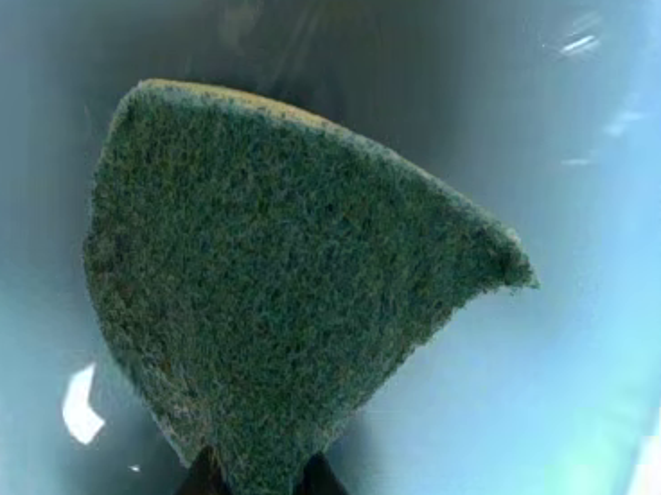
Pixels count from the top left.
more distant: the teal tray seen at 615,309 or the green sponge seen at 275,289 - The teal tray
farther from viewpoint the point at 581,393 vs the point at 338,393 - The point at 581,393
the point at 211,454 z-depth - 83 millimetres
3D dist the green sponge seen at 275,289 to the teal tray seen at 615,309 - 73 millimetres
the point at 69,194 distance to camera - 100 millimetres
